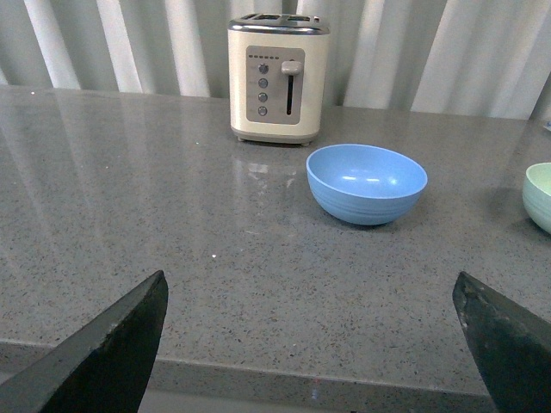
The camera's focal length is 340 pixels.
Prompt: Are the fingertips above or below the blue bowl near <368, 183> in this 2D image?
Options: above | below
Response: below

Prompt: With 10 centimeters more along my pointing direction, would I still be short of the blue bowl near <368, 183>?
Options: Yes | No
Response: Yes

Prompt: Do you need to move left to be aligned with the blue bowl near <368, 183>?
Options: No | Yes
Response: No

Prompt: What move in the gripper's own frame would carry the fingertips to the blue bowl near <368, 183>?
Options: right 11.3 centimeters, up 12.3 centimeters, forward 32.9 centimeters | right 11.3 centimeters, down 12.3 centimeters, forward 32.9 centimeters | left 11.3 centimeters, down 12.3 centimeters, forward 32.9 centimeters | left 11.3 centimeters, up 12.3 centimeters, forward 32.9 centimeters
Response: right 11.3 centimeters, down 12.3 centimeters, forward 32.9 centimeters

